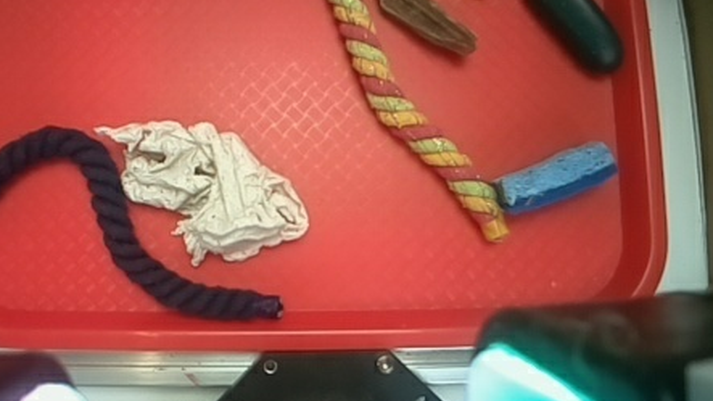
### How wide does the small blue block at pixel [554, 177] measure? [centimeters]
Approx. 2.4 centimeters.

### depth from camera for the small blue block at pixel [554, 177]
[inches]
Approx. 10.8 inches.

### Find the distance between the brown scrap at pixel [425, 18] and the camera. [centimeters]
Approx. 28.5 centimeters.

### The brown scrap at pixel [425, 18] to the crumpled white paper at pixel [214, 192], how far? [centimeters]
Approx. 14.7 centimeters.

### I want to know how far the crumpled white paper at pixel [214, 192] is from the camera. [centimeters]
Approx. 26.8 centimeters.

